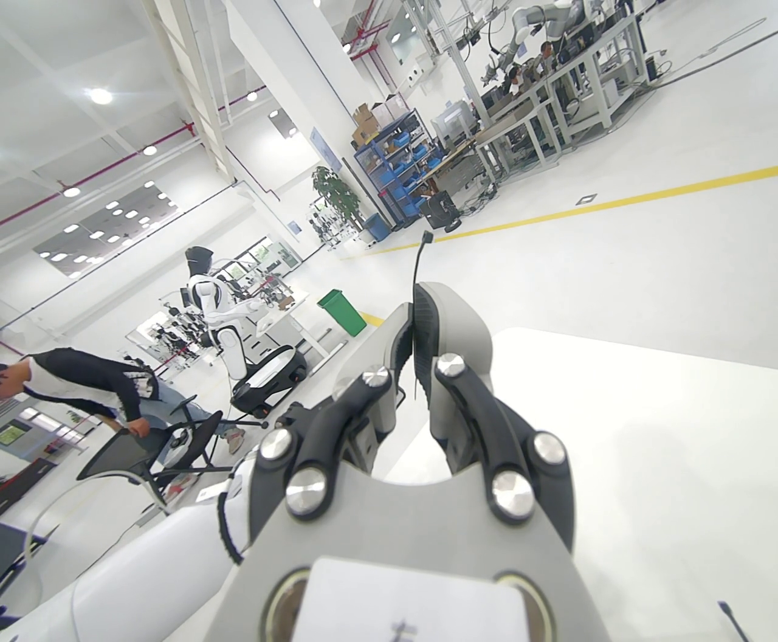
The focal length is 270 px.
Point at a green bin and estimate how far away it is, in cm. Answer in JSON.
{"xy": [336, 304], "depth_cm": 260.2}
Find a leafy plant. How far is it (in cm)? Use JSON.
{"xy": [328, 183], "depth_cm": 523.3}
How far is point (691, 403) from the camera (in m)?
0.297
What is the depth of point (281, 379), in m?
2.537
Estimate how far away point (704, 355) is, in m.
0.925
